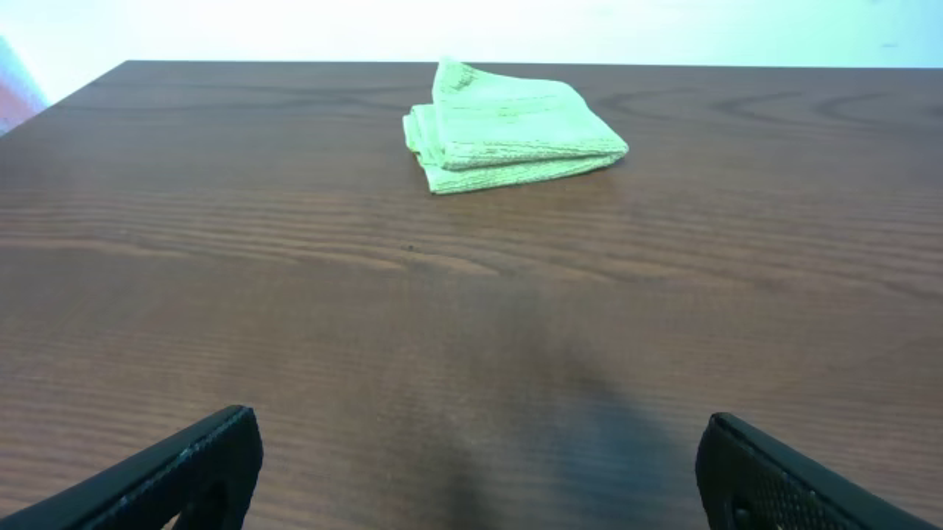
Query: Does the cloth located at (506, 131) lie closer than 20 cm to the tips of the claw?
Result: no
